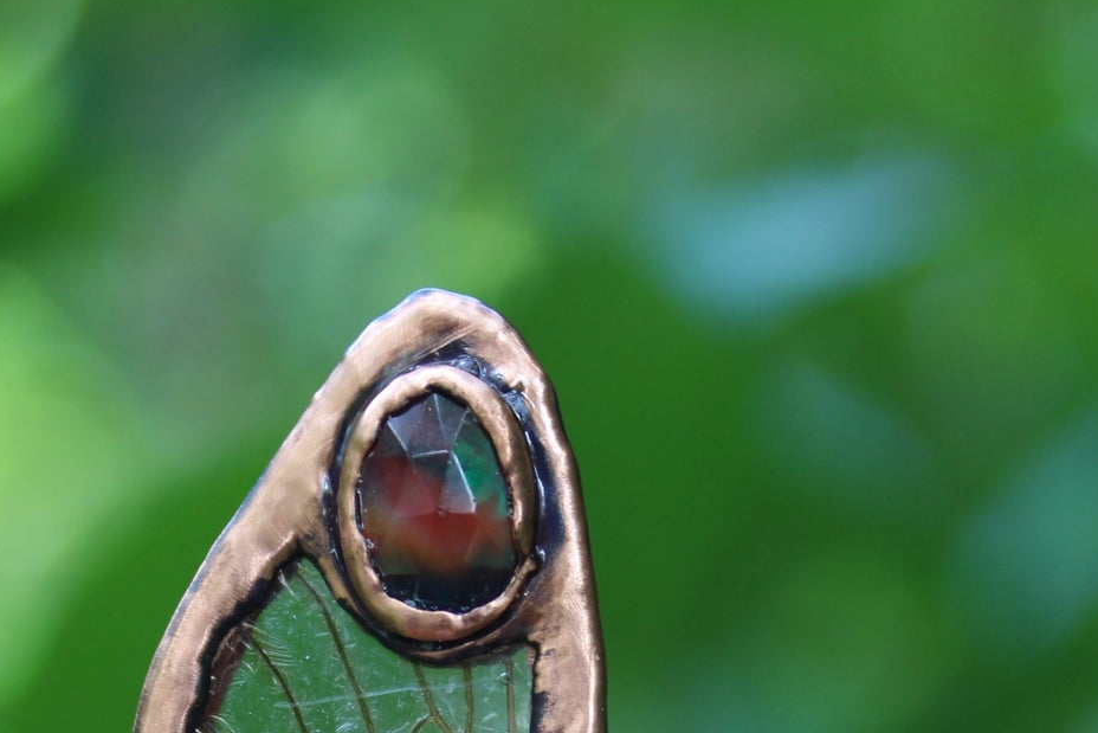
* **the oval gemstone camera range (centimetres):** 14.0
* **the copper bezel setting distance from viewpoint (centimetres):** 13.9
* **the copper bezel setting_width (centimetres):** 0.9
